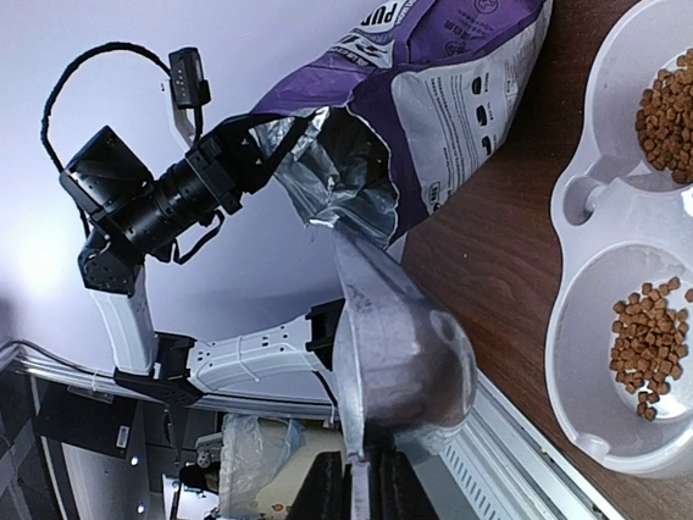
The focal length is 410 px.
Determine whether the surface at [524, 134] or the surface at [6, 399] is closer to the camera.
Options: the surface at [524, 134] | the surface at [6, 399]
the surface at [524, 134]
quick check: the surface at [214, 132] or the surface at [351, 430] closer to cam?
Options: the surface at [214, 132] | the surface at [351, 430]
the surface at [351, 430]
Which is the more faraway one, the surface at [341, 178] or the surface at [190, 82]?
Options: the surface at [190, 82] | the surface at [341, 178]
the surface at [341, 178]
